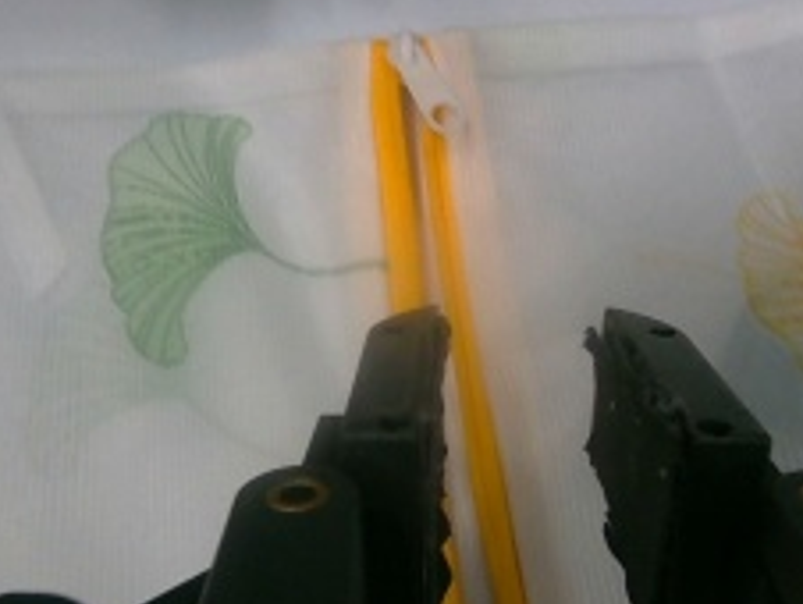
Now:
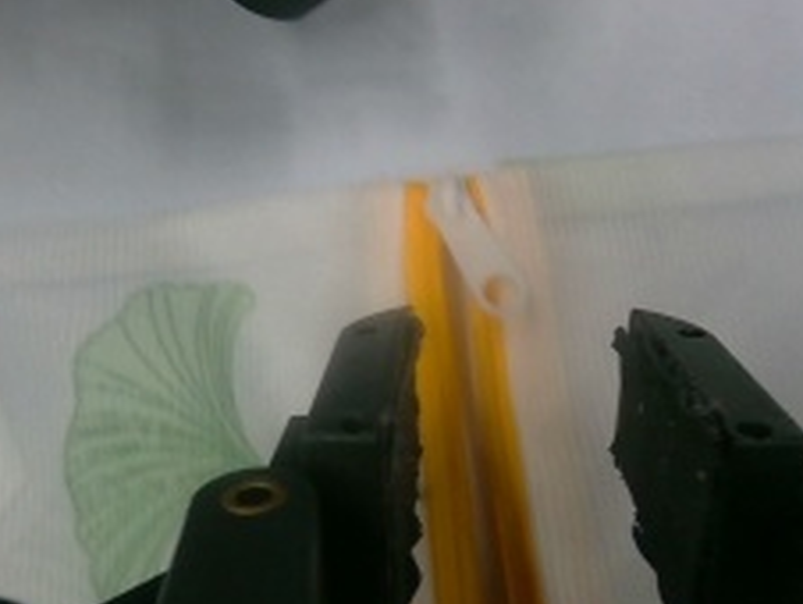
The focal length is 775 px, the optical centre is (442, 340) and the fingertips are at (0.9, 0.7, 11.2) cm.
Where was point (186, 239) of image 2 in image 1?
[194, 82]
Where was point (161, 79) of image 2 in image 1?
out of view
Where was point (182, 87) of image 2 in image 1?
out of view
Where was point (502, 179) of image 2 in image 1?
[447, 40]
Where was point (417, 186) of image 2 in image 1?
[380, 41]
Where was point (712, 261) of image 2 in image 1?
[607, 105]
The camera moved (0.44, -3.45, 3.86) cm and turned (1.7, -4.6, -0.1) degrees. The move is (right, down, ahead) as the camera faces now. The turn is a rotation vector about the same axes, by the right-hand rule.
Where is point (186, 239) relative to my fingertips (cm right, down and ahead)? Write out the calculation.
Match in image 1: (194, 82)
Lens distortion: small
With the camera's turn undone = (194, 82) rotated by (-1.7, 4.6, 0.1) degrees = (263, 112)
Disparity in y = 112 - 239 = -127 px
Pixels from centre = 112 - 340 = -228 px
Depth = (focal length · move down - pixels from centre · move ahead) / disparity = (775 · (-3.45) - (-228) · 3.86) / (-127) = (-2673.75 - (-880.08)) / (-127) = -1793.67 / (-127) = 14.1 cm
Right of the camera = (x - centre x) · depth / focal length = (186 - 442) · 14.1 / 775 = -4.7 cm
Down from the camera = (y - centre y) · depth / focal length = (239 - 340) · 14.1 / 775 = -1.8 cm
From the fingertips = (right, down, depth) - fingertips = (-4.7, -1.8, 14.1) - (0.9, 0.7, 11.2) = (-5.6, -2.5, 2.9) cm
Between the fingers? no
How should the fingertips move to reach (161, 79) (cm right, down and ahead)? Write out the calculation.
Match in image 1: out of view, so can't triangulate
Depth by eye ≈ 15.0 cm
Right of the camera = (x - centre x) · depth / focal length = (161 - 442) · 15.0 / 775 = -5.4 cm
Down from the camera = (y - centre y) · depth / focal length = (79 - 340) · 15.0 / 775 = -5.1 cm
From the fingertips = (right, down, depth) - fingertips = (-5.4, -5.1, 15.0) - (0.9, 0.7, 11.2) = (-6.3, -5.8, 3.8) cm
Between the fingers? no
